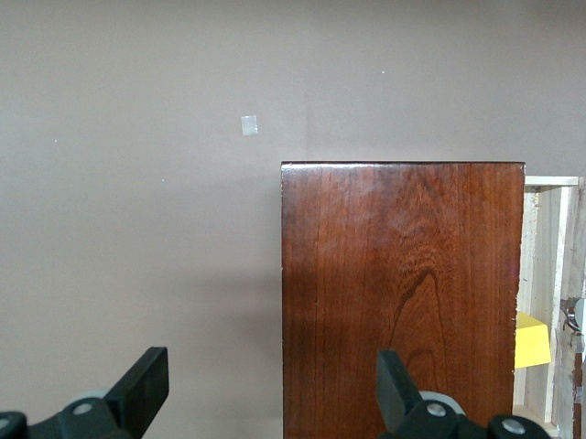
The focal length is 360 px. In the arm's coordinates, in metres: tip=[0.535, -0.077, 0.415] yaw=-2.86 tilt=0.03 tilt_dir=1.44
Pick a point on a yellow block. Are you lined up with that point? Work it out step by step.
Yellow block: at (532, 349)
Where the gripper would land: (288, 259)
Offset right in the image ≈ 0.291 m
Offset up in the image ≈ -0.124 m
Image right, in the arm's axes = (cos(yaw), sin(yaw)) = (cos(-2.86), sin(-2.86)) = (-0.961, -0.278)
Image up, in the arm's axes = (-sin(yaw), cos(yaw)) = (0.278, -0.961)
Move = offset right · image right + offset up · image up = 0.291 · (-0.961, -0.278) + (-0.124) · (0.278, -0.961) = (-0.314, 0.038) m
New position = tip + move = (0.535, -0.077) + (-0.314, 0.038) = (0.221, -0.039) m
Distance to move = √((-0.314)² + 0.038²) = 0.316 m
Lined up (within 0.02 m)? 0.316 ≥ 0.02, so no
